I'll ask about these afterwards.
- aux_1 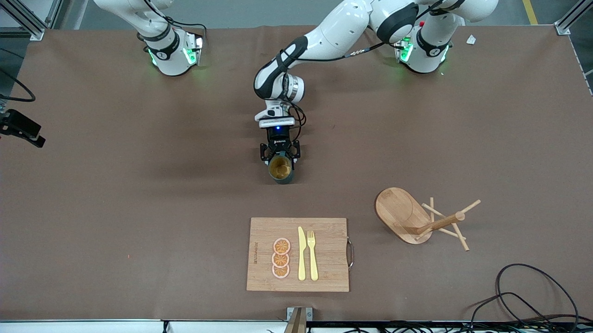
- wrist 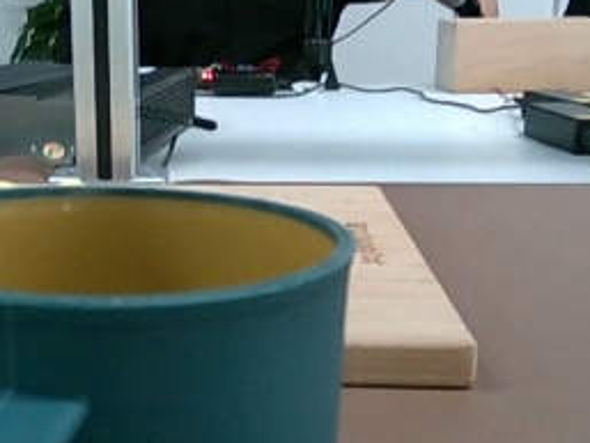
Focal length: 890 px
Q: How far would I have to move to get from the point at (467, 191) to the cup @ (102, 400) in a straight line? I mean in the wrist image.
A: 20.2in.
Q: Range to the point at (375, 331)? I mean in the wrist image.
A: 12.7in.
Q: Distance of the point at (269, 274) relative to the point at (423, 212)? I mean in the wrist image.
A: 15.4in.
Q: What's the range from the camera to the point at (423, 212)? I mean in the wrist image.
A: 21.4in.
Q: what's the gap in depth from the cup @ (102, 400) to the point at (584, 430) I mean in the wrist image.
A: 7.4in.
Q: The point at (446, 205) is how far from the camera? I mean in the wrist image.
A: 21.9in.
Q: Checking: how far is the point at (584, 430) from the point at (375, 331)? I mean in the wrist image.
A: 2.9in.
